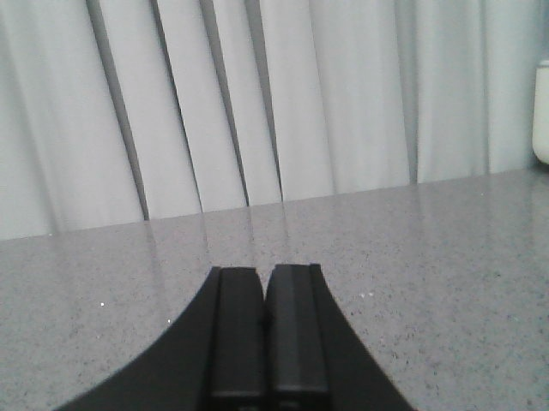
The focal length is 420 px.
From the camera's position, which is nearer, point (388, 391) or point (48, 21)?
point (388, 391)

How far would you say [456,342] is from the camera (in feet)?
1.06

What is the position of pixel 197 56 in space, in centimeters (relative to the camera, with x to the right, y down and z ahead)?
(-10.6, -20.9, 67.6)

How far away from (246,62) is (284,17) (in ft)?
0.30

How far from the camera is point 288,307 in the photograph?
0.09 m

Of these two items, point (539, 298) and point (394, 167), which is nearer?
point (539, 298)

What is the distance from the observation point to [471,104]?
720mm

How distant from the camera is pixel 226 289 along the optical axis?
0.10 meters

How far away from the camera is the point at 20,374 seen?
1.182 ft

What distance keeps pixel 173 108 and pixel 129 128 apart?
3.50 inches

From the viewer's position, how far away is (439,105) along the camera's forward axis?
0.70 m

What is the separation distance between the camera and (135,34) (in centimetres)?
67.2

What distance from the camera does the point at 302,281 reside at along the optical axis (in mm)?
101

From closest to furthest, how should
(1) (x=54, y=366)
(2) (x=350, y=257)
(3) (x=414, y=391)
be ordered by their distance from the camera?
(3) (x=414, y=391), (1) (x=54, y=366), (2) (x=350, y=257)

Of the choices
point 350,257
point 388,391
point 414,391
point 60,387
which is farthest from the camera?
point 350,257

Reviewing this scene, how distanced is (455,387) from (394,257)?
0.668 ft

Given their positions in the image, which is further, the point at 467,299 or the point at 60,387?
the point at 467,299

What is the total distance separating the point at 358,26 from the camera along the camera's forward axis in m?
0.68

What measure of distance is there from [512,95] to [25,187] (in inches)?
32.87

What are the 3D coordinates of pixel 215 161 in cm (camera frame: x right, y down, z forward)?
(-8.3, -4.5, 72.0)

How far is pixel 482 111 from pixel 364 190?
0.24 m

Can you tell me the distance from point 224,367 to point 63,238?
0.73 m

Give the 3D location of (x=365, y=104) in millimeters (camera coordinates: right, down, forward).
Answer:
(170, -140, 714)
